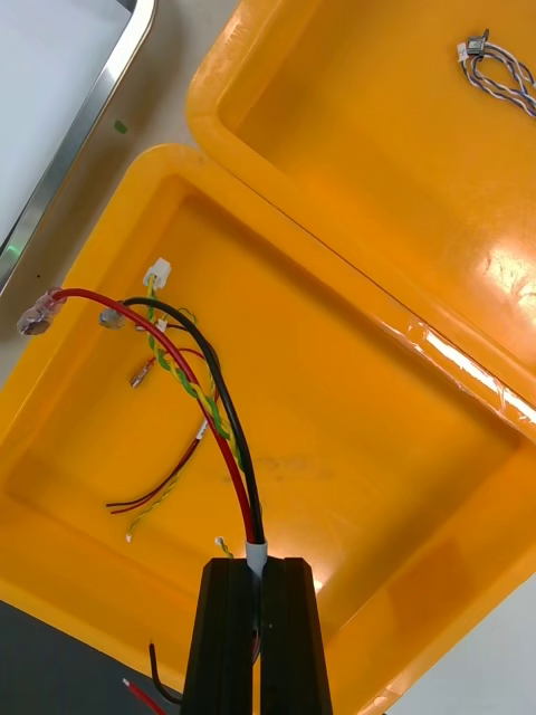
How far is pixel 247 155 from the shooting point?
8.43 inches

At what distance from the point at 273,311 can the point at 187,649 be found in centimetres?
26.3

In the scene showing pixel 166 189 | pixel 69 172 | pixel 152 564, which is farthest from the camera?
pixel 152 564

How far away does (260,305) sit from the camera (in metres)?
0.300

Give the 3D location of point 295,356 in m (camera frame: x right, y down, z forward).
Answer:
(0.026, 0.000, 0.310)

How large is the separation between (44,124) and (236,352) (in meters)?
0.186

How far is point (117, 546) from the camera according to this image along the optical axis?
1.162 feet

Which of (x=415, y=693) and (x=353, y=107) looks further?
(x=415, y=693)

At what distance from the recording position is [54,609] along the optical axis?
29.4 centimetres

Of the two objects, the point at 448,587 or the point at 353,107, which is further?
the point at 448,587

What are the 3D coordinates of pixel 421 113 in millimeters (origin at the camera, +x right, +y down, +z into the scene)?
(100, -149, 266)

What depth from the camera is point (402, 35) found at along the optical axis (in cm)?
25.5

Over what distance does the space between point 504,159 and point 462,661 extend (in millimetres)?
421

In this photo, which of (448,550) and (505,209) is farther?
(448,550)

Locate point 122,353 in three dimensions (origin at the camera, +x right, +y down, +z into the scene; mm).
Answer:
(-95, -2, 308)

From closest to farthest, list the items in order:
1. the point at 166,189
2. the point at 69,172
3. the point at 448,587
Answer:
the point at 166,189 < the point at 69,172 < the point at 448,587

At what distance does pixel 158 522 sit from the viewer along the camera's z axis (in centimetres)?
34.8

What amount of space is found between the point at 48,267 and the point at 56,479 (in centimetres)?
16.1

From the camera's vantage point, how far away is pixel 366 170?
27.6cm

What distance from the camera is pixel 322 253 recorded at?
227 millimetres

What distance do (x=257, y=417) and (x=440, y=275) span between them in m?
0.160

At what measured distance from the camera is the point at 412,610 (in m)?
0.329

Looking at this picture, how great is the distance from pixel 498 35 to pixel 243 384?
26.3 cm
